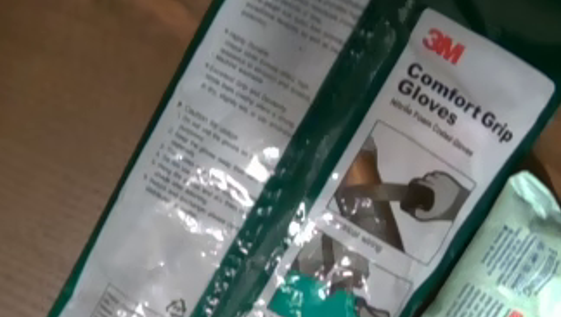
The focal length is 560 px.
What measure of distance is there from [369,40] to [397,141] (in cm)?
3.9

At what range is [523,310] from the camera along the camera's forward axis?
0.693 feet

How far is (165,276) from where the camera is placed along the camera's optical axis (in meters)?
0.225

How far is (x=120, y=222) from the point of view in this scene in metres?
0.227

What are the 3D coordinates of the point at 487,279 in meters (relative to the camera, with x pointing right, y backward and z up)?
(0.079, -0.214, -0.047)

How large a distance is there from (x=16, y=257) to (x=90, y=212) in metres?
0.039

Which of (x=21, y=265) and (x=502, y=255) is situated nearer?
(x=502, y=255)

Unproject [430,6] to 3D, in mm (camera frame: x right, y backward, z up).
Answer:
(57, -219, 57)

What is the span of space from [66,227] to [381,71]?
0.146m

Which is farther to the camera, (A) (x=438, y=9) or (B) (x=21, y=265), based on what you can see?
(B) (x=21, y=265)

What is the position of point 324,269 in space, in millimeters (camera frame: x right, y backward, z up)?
(17, -218, -44)

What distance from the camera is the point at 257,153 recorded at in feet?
0.721

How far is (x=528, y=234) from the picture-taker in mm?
214

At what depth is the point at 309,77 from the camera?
21.7 centimetres

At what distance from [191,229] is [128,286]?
0.036 meters

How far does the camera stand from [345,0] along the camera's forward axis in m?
0.218

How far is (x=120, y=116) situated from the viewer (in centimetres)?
23.5

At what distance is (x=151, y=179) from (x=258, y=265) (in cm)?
5.5

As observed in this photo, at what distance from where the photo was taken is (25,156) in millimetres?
237

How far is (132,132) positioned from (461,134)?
13.2 cm
